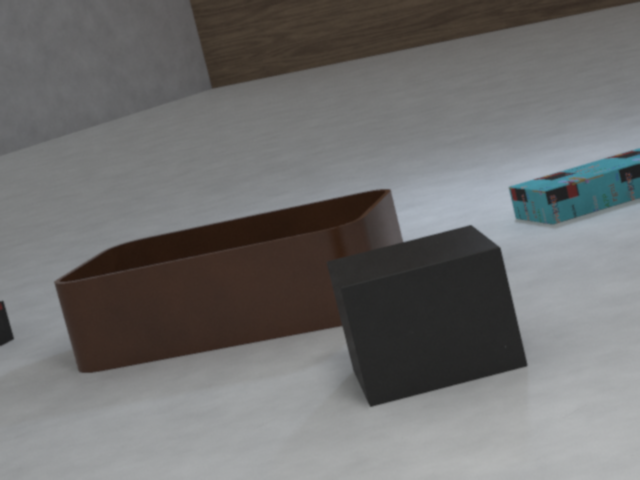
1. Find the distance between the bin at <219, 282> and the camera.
5.0 ft.
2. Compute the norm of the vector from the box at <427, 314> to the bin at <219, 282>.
1.2 ft.
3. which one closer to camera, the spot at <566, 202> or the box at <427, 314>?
The box at <427, 314>.
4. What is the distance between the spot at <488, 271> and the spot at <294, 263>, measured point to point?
1.1 ft.
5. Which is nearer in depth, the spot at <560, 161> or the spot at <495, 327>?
The spot at <495, 327>.
